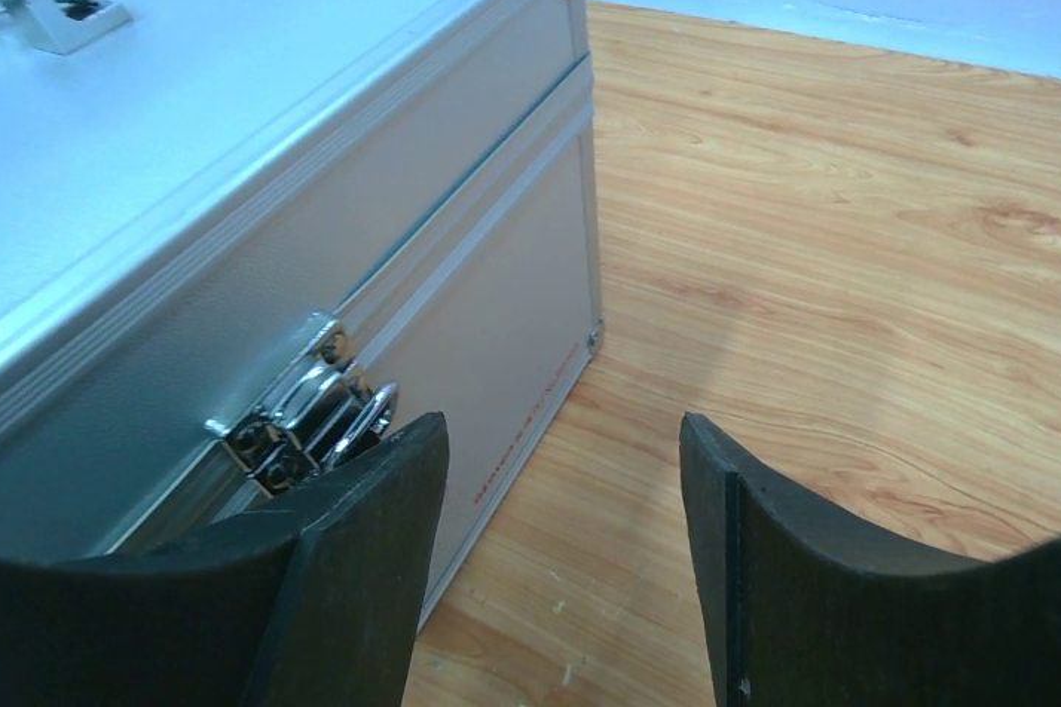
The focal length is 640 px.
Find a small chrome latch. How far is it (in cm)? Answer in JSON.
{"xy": [318, 416], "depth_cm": 12.1}
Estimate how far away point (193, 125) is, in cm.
10.9
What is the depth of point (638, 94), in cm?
40.7
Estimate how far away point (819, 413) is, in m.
0.250
